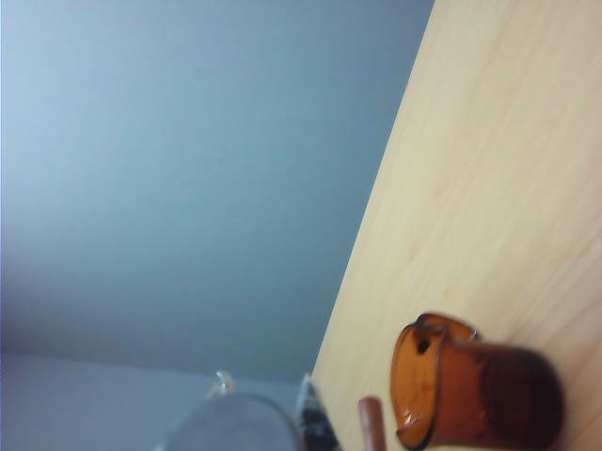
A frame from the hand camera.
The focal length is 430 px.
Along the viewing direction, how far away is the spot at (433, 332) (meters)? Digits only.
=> 0.200
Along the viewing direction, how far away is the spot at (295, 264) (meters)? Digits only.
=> 1.992
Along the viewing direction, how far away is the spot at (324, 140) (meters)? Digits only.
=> 1.634
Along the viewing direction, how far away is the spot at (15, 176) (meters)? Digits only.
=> 1.664
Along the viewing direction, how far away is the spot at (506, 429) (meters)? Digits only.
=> 0.189
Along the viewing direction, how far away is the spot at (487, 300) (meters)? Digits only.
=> 0.265
